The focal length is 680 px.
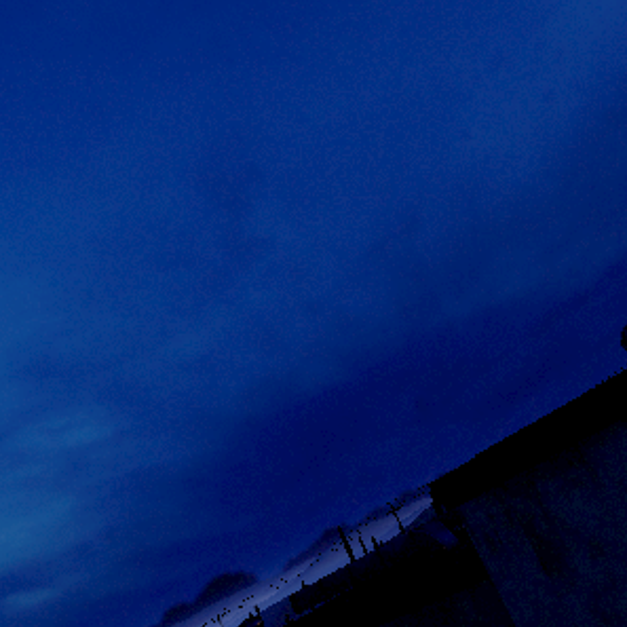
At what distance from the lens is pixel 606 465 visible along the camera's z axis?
14.5 ft

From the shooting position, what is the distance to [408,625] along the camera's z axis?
26.8ft

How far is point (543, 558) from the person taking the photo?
4.87 metres

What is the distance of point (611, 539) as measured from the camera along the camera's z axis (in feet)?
14.6

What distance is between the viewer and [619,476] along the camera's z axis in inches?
172

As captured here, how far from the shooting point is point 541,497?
15.9 ft

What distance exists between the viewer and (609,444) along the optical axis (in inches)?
173

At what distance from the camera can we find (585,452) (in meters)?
4.53

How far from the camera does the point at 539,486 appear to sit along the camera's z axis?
15.9 ft
